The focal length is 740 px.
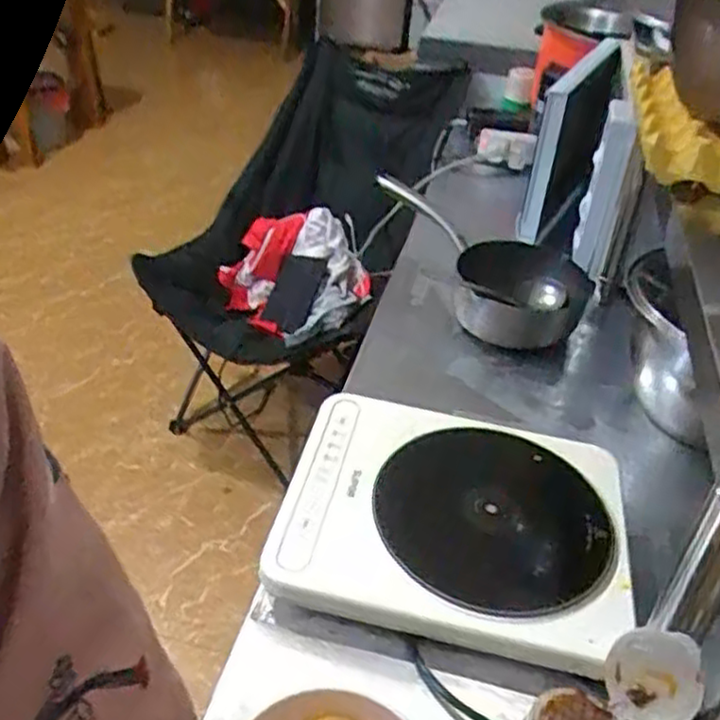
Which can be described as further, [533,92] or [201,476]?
[201,476]

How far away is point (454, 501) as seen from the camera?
0.685 metres

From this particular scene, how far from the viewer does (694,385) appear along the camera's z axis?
0.789 metres

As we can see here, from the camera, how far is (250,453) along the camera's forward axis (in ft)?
5.525

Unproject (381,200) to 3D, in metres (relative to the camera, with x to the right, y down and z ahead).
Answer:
(0.046, -0.343, 1.588)

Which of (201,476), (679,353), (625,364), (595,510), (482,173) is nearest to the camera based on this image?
(595,510)

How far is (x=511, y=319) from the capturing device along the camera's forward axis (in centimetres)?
92.9

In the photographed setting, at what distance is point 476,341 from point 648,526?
33.2 cm

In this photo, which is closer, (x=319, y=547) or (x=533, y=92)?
(x=319, y=547)

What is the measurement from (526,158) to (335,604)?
0.999 metres

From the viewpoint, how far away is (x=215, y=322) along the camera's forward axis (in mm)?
1610

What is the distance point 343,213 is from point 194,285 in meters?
0.394

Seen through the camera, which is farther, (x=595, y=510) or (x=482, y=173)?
(x=482, y=173)

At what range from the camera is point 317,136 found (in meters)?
1.850

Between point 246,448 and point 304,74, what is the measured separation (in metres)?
0.938

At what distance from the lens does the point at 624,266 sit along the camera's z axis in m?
1.010

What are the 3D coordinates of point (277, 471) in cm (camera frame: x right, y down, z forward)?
(-18.4, 24.7, 163.9)

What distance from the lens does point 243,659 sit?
0.599 meters

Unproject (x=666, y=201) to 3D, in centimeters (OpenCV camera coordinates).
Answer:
(31.5, -16.3, 75.8)

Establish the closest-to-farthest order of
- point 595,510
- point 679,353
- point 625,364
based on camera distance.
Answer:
point 595,510, point 679,353, point 625,364

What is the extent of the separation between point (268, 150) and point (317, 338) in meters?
0.519

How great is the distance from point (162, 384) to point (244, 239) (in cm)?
51.8

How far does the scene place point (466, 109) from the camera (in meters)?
1.569
